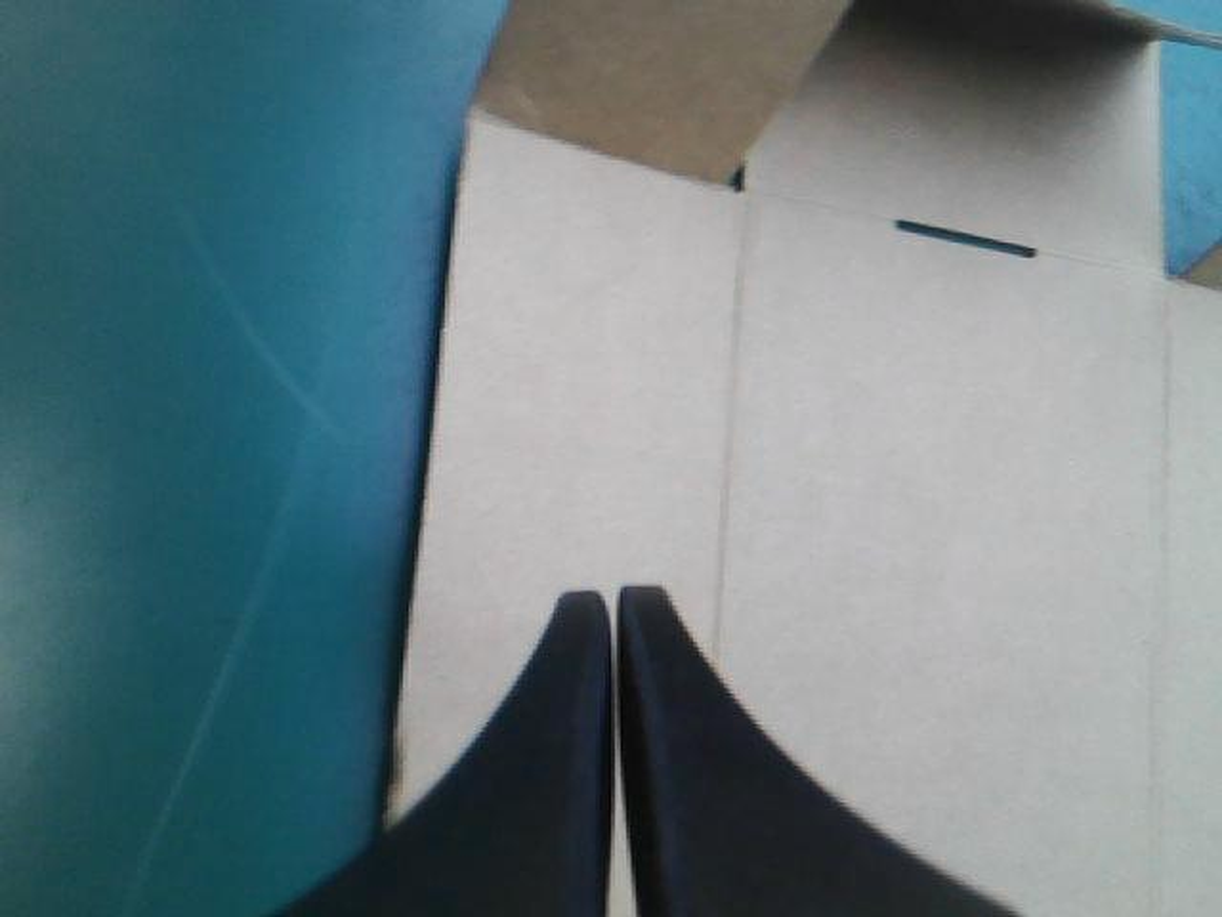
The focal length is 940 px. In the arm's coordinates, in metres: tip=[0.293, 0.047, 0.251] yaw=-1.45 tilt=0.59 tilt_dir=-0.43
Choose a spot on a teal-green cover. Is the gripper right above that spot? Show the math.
Teal-green cover: at (226, 170)
Going straight down, the gripper lands at: (410, 590)
Offset right in the picture ≈ -0.057 m
Offset up in the picture ≈ 0.132 m
Picture right, in the arm's axes = (cos(yaw), sin(yaw)) = (cos(-1.45), sin(-1.45)) = (0.121, -0.993)
Picture up, in the arm's axes = (-sin(yaw), cos(yaw)) = (0.993, 0.121)
Move = offset right × picture right + offset up × picture up = -0.057 × (0.121, -0.993) + 0.132 × (0.993, 0.121) = (0.124, 0.073) m
Goal = tip + move = (0.293, 0.047) + (0.124, 0.073) = (0.417, 0.120) m
Length of the move = √(0.124² + 0.073²) = 0.144 m
Lined up (within 0.02 m)? 0.144 ≥ 0.02, so no
